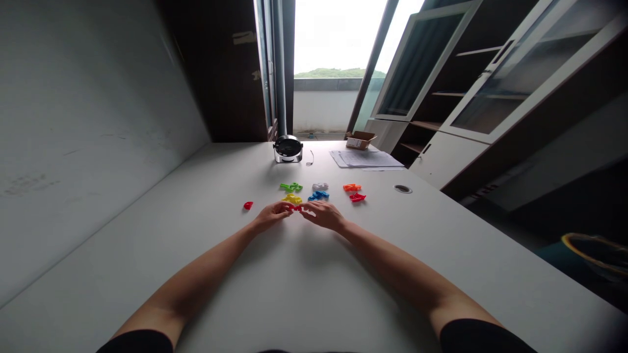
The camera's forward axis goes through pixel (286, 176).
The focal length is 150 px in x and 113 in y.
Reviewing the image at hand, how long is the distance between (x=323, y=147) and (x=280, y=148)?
401 mm

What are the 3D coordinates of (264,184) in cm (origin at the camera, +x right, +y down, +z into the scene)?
(-10.4, 5.2, 71.2)

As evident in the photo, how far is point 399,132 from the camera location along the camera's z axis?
181.9cm

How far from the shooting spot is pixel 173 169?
2.623 ft

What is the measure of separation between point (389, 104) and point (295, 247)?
2.233m

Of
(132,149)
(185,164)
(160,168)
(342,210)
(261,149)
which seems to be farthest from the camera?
(261,149)

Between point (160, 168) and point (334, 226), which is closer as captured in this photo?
point (334, 226)

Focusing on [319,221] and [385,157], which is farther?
[385,157]

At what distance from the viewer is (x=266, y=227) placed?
1.404 feet

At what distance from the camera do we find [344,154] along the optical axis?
918 mm

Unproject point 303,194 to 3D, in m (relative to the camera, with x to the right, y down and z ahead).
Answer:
(0.065, 0.101, 0.604)

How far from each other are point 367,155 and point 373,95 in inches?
64.01

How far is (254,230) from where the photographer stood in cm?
40.9

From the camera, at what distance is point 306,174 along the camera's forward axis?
743 millimetres

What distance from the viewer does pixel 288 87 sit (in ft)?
5.547

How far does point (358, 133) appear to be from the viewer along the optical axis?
1009mm

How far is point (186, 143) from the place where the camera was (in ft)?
2.983

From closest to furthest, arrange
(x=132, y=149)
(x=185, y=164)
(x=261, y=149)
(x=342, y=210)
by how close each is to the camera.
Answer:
(x=342, y=210), (x=132, y=149), (x=185, y=164), (x=261, y=149)

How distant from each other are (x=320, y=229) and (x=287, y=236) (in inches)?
3.96

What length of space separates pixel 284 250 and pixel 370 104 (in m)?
2.307

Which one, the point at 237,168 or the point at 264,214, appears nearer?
the point at 264,214

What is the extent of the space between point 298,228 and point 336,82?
10.205ft

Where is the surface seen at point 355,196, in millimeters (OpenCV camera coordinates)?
(258, 105, 574)
